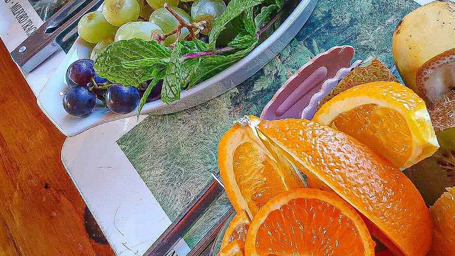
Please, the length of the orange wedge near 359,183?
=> Approx. 0.079 m.
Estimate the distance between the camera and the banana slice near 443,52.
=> Approx. 0.305 m.
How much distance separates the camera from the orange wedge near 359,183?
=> Approx. 0.273 m.
